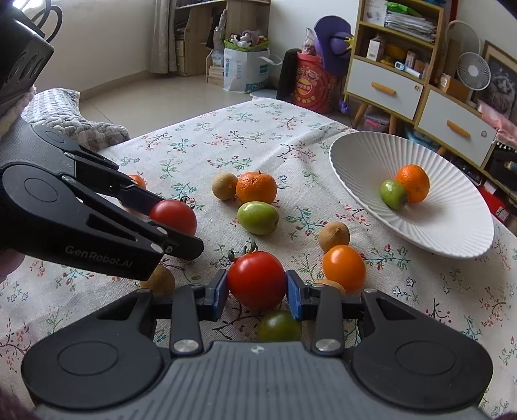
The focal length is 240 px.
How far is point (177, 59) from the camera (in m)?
1.752
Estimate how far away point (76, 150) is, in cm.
12.9
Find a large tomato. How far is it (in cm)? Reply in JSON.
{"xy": [173, 213], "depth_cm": 16.5}
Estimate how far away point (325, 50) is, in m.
0.973
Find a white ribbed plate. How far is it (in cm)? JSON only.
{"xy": [451, 223], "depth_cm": 20.2}
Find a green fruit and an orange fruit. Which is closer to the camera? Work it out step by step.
Green fruit: pixel (259, 217), depth ≈ 19.2 cm
Orange fruit: pixel (412, 177), depth ≈ 21.7 cm
Depths: 19.2 < 21.7
Closer: green fruit
